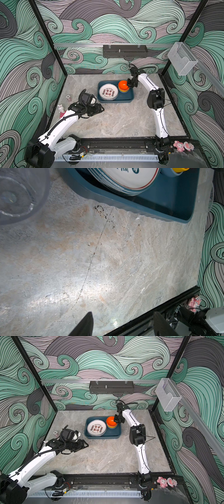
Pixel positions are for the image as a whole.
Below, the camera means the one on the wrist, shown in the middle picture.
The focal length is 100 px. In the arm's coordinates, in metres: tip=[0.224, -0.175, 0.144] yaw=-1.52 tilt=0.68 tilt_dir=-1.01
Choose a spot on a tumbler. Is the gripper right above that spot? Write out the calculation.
Tumbler: at (8, 197)
Spot straight below the gripper: (83, 277)
Offset right in the image ≈ -0.089 m
Offset up in the image ≈ 0.122 m
Image right, in the arm's axes = (cos(yaw), sin(yaw)) = (cos(-1.52), sin(-1.52)) = (0.051, -0.999)
Image up, in the arm's axes = (-sin(yaw), cos(yaw)) = (0.999, 0.051)
Move = offset right × image right + offset up × image up = -0.089 × (0.051, -0.999) + 0.122 × (0.999, 0.051) = (0.117, 0.095) m
Target = tip + move = (0.224, -0.175) + (0.117, 0.095) = (0.341, -0.080) m
Distance to move = √(0.117² + 0.095²) = 0.151 m
Lined up (within 0.02 m)? 0.151 ≥ 0.02, so no
